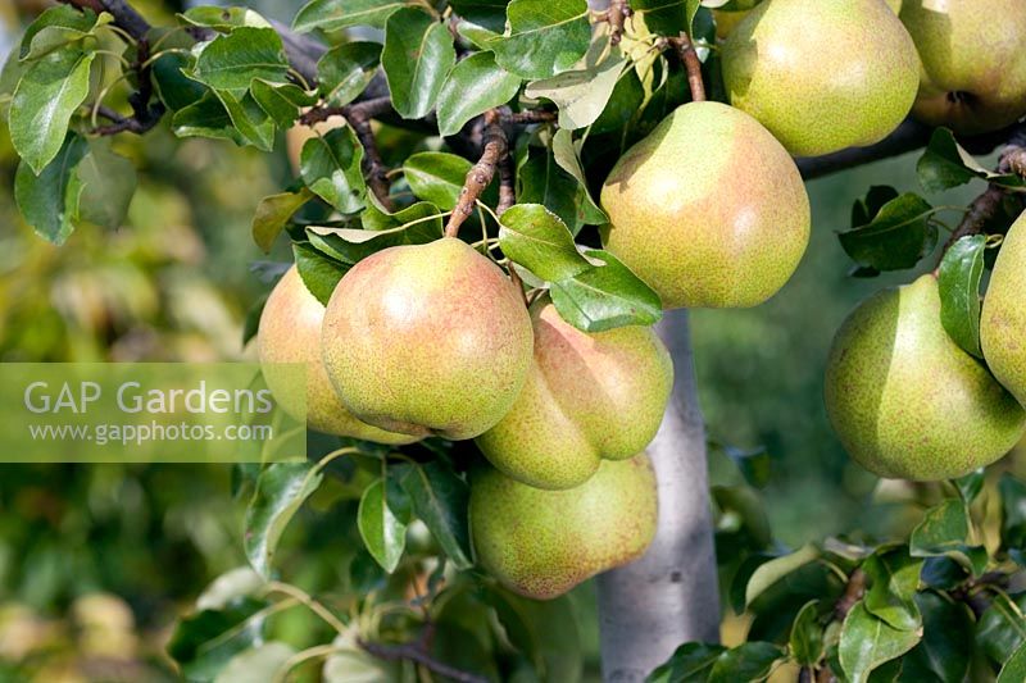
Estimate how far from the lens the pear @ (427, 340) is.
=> 63.5 centimetres
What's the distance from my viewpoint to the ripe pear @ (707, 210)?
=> 67.6 centimetres
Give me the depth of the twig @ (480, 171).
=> 67.1 centimetres
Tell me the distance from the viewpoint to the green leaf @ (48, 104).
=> 75.2 centimetres
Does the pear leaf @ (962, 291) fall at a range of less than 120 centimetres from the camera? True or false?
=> True
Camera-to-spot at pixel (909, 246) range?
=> 77.4 centimetres
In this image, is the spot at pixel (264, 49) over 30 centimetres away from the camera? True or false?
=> True
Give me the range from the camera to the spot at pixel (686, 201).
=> 67.6 centimetres
